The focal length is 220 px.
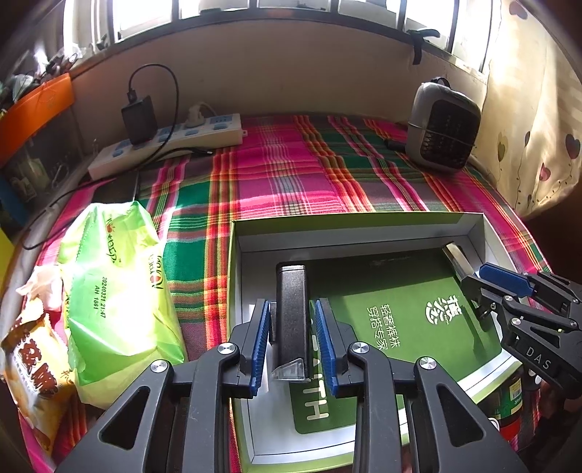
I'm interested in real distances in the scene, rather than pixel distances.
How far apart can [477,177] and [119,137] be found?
714 millimetres

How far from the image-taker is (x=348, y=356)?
75 mm

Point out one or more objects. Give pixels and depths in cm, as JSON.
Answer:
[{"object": "green box", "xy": [364, 227], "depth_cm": 16.1}]

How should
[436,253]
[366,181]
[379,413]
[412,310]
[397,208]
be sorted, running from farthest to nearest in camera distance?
[366,181] → [397,208] → [436,253] → [412,310] → [379,413]

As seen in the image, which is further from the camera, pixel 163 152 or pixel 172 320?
pixel 163 152

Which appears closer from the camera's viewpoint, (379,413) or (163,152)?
(379,413)

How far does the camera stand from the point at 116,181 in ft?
0.731

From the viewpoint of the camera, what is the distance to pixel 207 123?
0.917 feet

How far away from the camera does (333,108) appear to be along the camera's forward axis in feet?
1.239

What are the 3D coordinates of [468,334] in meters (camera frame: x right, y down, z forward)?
(0.144, 0.070, 0.128)

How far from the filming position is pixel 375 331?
0.134m

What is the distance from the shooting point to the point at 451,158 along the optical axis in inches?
10.01

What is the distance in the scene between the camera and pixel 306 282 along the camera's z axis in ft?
0.405

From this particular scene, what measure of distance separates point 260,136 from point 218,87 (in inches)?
5.95

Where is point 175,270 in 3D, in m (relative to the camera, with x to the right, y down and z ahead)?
(-0.087, 0.017, 0.154)

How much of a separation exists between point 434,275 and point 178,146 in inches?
13.14

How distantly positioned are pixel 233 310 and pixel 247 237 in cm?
5.6

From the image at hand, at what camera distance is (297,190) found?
0.218 meters
